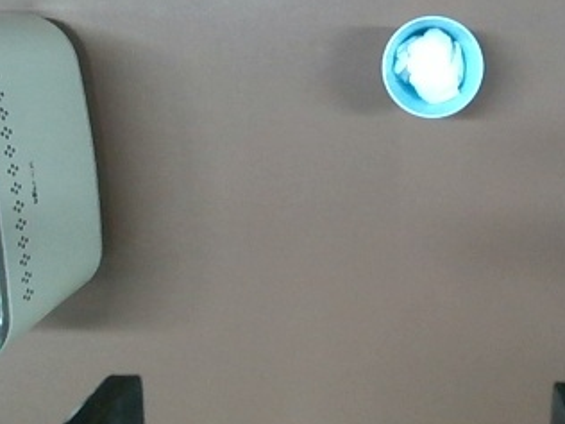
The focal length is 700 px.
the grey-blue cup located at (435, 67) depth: 22.1 inches.
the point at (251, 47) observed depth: 24.1 inches.
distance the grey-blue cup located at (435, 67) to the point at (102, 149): 12.2 inches.
